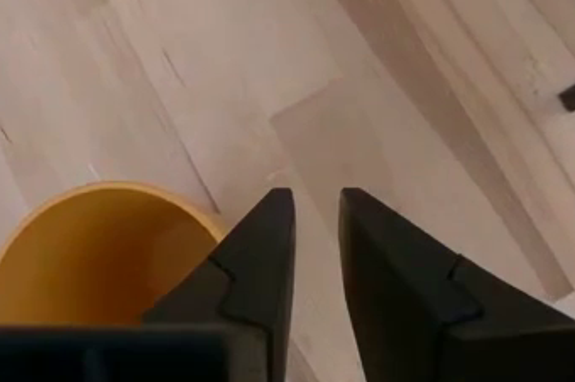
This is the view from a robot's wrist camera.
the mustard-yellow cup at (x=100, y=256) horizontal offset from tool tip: left by 8.4 cm
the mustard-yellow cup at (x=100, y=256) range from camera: 23.5 cm
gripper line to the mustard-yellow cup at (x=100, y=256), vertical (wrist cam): down by 8.3 cm
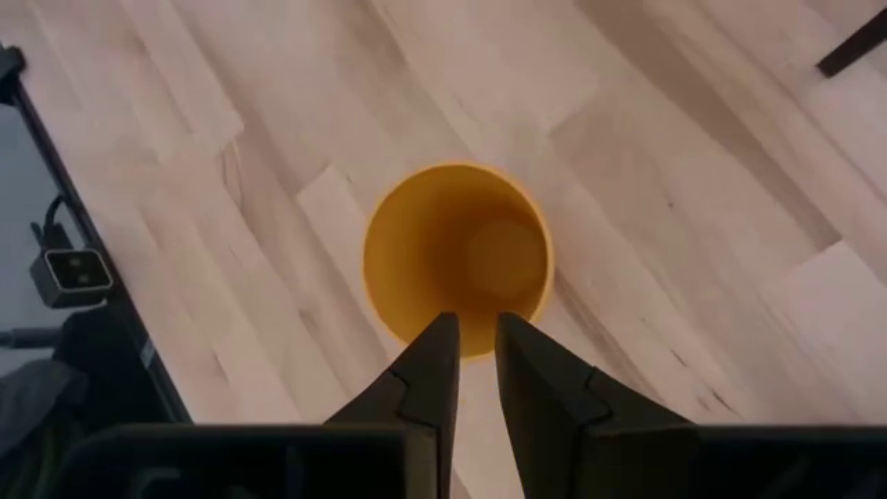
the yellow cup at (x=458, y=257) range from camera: 31.2 cm
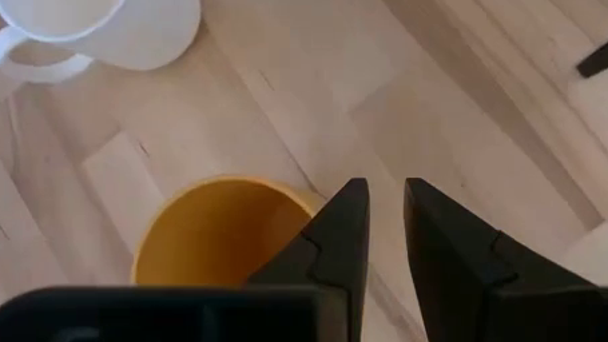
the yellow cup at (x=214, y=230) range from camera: 22.3 cm
